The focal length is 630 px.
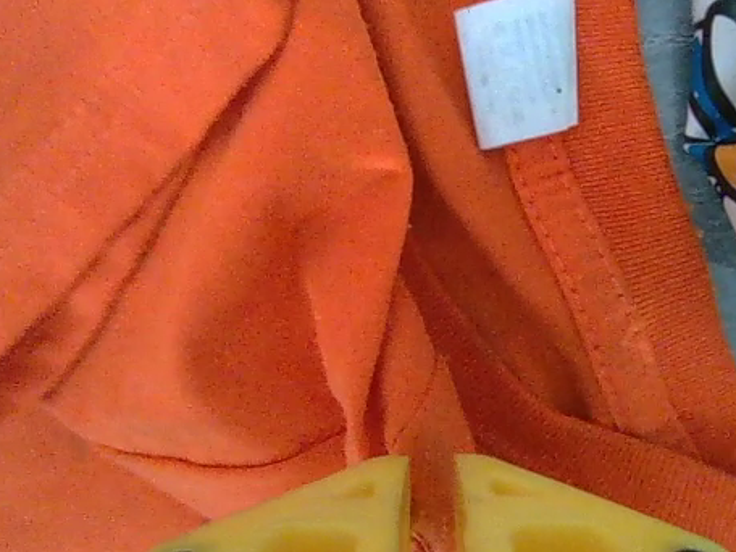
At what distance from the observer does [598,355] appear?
4.52 inches

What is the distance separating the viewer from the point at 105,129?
4.62 inches

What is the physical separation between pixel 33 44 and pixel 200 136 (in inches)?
1.48

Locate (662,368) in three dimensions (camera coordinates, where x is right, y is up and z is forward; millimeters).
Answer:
(55, -17, 113)

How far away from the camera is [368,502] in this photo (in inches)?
3.00

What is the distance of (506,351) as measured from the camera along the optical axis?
124mm

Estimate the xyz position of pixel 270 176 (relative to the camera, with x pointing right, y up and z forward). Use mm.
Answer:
(-17, 18, 114)

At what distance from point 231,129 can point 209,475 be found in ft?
0.224

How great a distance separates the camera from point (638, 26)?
10.9cm

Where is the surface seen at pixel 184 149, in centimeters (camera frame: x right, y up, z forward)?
(-3.3, 2.3, 11.7)

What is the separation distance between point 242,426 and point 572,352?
6.5 cm

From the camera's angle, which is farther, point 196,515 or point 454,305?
point 196,515

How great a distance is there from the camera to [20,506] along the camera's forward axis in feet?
0.516

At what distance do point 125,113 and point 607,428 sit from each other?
0.106 m

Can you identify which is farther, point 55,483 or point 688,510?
point 55,483

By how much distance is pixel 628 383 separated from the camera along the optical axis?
11.4 centimetres

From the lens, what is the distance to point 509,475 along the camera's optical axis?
82mm

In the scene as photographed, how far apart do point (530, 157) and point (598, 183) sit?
13 millimetres

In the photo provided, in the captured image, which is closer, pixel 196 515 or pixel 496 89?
pixel 496 89

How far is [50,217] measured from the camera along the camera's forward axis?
0.122 metres
